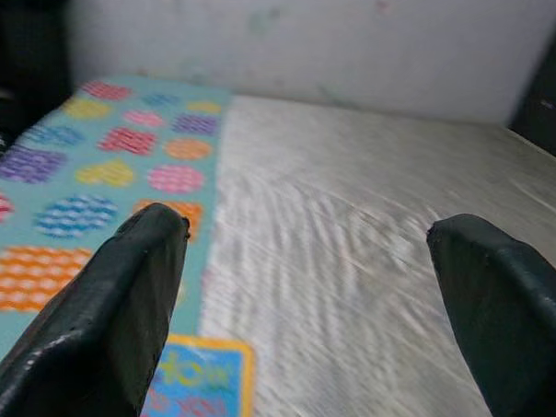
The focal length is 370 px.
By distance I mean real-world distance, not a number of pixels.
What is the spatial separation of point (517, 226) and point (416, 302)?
44.4cm

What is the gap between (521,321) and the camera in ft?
0.216

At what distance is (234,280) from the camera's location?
0.606 meters

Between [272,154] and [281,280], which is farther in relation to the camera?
[272,154]

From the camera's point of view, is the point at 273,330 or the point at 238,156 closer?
the point at 273,330

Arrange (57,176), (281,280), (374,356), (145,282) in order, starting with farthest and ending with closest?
1. (57,176)
2. (281,280)
3. (374,356)
4. (145,282)

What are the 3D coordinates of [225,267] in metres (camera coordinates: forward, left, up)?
(0.628, 0.087, -0.099)

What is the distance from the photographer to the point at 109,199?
2.438 feet

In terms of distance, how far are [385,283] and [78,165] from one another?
691 millimetres

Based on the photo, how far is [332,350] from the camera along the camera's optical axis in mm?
519

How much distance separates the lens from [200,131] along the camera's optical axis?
108.5cm

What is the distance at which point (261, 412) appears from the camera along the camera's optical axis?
43.1 cm

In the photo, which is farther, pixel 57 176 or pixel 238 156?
pixel 238 156

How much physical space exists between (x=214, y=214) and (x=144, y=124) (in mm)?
462

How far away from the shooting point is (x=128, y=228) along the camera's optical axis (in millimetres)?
83

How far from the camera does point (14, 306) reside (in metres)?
0.503

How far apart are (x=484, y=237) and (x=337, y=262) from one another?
0.611 m

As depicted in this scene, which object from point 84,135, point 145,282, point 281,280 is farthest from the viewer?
point 84,135

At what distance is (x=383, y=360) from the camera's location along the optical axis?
0.518 metres

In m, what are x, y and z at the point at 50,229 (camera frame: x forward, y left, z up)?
(0.645, 0.390, -0.036)

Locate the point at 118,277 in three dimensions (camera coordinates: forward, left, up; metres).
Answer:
(0.065, 0.027, -0.012)

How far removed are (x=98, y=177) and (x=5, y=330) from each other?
0.402 meters

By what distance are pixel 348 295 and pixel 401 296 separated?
9.5 centimetres
